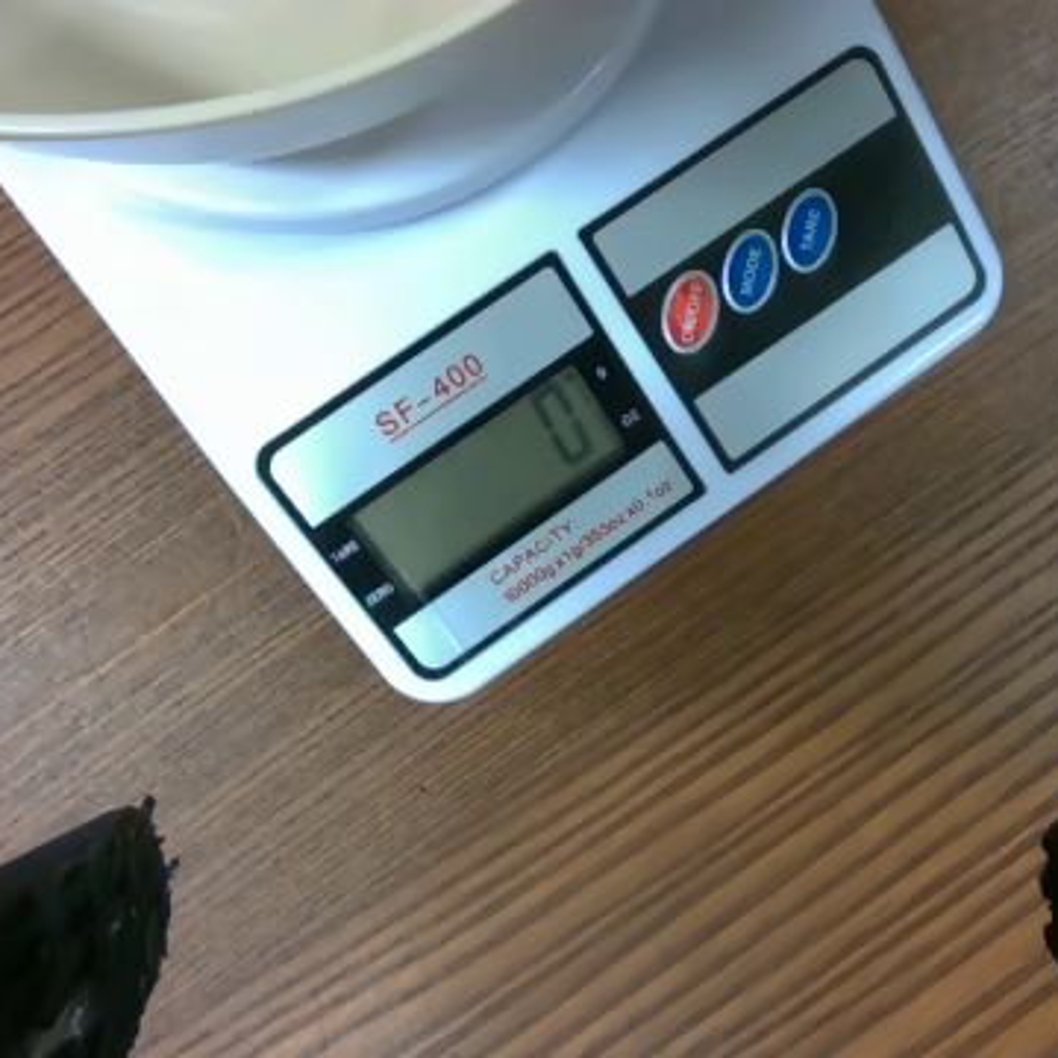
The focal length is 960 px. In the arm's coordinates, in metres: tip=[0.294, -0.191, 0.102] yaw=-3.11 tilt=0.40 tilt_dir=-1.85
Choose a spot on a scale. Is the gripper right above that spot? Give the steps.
Scale: at (568, 442)
Spot straight below the gripper: (562, 645)
Gap right in the image ≈ 0.000 m
Gap up in the image ≈ 0.043 m
Image right, in the arm's axes = (cos(yaw), sin(yaw)) = (cos(-3.11), sin(-3.11)) = (-1.000, -0.032)
Image up, in the arm's axes = (-sin(yaw), cos(yaw)) = (0.032, -1.000)
Move = gap right · image right + gap up · image up = 0.000 · (-1.000, -0.032) + 0.043 · (0.032, -1.000) = (0.001, -0.043) m
Goal = tip + move = (0.294, -0.191) + (0.001, -0.043) = (0.295, -0.234) m
Length of the move = √(0.001² + (-0.043)²) = 0.043 m
Lined up (within 0.02 m)? 0.043 ≥ 0.02, so no
